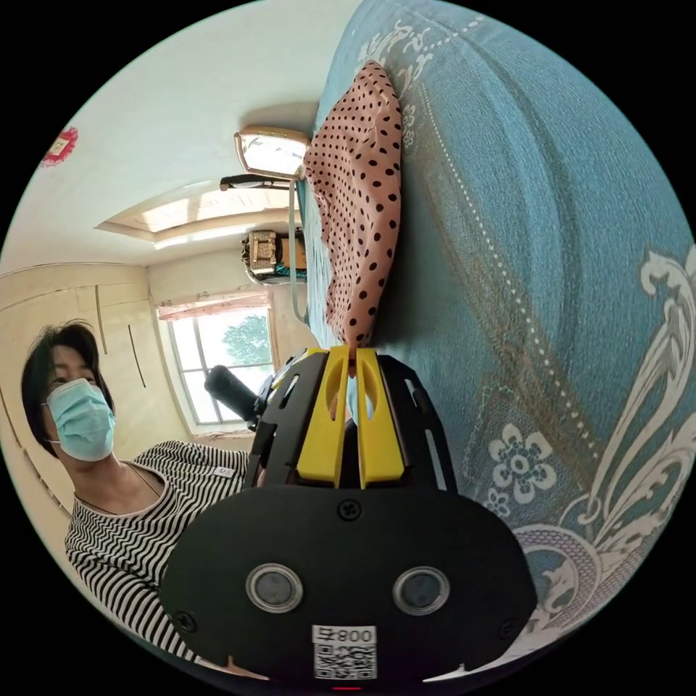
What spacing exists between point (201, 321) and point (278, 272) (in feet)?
6.56

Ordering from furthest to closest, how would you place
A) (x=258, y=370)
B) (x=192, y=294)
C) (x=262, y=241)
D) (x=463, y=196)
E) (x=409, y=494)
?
1. (x=258, y=370)
2. (x=192, y=294)
3. (x=262, y=241)
4. (x=463, y=196)
5. (x=409, y=494)

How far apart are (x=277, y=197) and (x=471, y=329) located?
7.447 feet

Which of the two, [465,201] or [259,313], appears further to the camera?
[259,313]

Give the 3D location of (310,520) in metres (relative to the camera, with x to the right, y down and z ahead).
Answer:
(-0.010, 0.043, 0.042)

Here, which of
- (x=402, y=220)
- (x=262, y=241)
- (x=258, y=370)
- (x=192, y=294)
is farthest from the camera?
(x=258, y=370)

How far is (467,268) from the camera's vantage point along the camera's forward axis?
10.7 cm

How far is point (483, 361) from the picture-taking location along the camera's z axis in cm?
10.4

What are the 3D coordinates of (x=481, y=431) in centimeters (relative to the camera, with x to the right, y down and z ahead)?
(8.2, 4.8, 10.6)

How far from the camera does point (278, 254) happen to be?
2.51 metres

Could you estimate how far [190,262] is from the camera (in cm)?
270.4

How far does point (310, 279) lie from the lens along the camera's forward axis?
106.7cm

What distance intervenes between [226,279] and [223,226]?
1.32 meters

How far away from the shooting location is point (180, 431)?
339.6 centimetres

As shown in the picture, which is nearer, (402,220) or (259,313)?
(402,220)

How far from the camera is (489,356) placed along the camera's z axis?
0.327 ft

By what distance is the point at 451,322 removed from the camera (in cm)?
12.9

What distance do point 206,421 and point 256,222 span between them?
449.3 cm

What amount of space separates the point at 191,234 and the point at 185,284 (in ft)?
4.64

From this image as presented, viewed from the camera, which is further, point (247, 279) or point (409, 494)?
point (247, 279)

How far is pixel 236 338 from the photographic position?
355.5 cm

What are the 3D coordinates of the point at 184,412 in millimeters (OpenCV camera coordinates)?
(-3778, 1320, 3610)

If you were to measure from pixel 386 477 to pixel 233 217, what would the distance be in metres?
2.83
